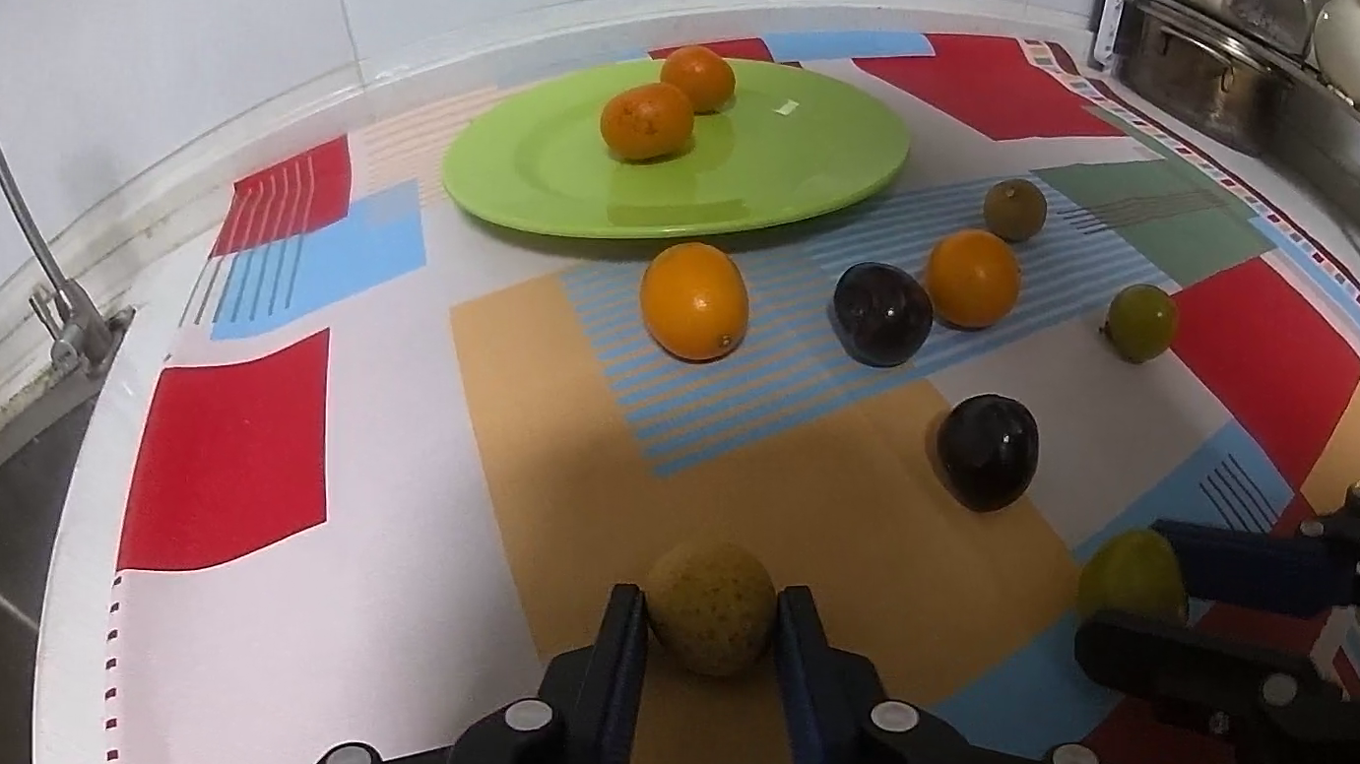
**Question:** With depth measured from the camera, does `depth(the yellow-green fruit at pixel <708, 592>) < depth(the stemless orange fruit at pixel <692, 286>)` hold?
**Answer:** yes

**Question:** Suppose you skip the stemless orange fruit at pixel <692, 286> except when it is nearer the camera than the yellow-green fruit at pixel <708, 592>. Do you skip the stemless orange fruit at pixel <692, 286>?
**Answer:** yes

